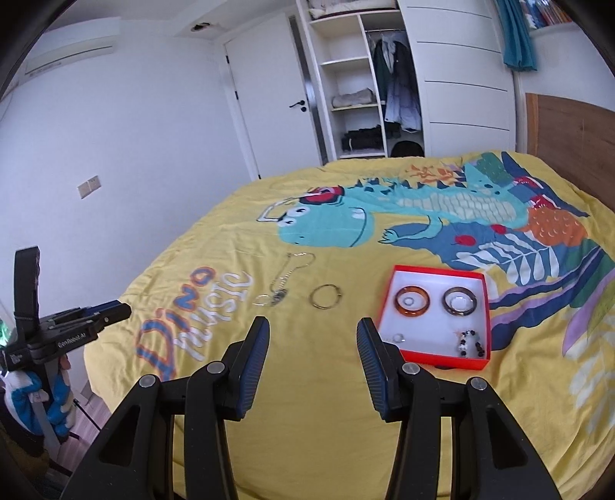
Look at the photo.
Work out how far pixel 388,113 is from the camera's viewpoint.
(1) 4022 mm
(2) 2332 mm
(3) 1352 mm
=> (3) 1352 mm
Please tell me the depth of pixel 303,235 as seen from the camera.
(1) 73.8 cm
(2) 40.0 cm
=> (1) 73.8 cm
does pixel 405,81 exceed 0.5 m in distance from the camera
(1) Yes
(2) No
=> (1) Yes
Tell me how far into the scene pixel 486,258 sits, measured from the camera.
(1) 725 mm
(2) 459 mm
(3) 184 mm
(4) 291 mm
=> (2) 459 mm
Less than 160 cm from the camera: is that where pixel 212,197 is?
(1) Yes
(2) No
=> (2) No
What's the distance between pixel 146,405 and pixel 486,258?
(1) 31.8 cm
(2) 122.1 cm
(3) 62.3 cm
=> (3) 62.3 cm
